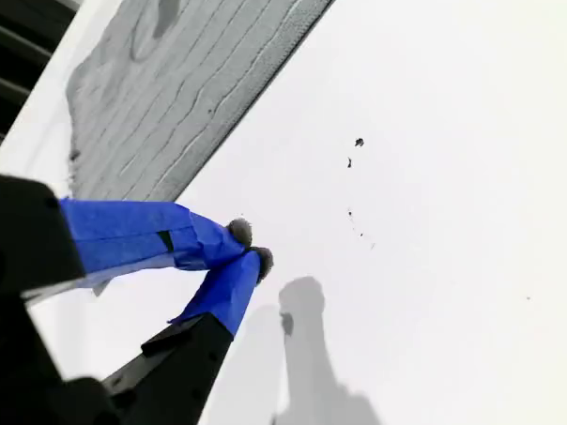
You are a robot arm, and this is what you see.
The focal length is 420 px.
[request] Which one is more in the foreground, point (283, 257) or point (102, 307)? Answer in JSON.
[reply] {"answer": "point (283, 257)"}
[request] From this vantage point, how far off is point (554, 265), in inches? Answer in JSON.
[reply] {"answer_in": 4.3}
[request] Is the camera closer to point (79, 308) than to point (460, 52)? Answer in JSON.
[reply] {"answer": false}
